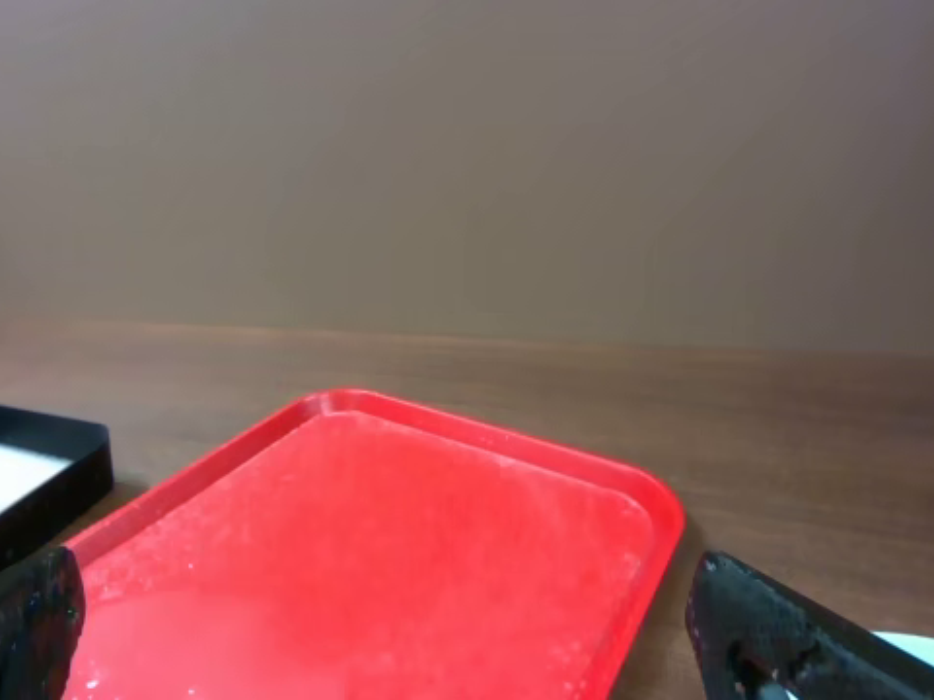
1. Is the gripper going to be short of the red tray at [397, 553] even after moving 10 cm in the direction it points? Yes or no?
Yes.
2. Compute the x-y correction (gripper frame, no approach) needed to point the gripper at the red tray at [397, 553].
0.6 cm to the right, 18.8 cm down.
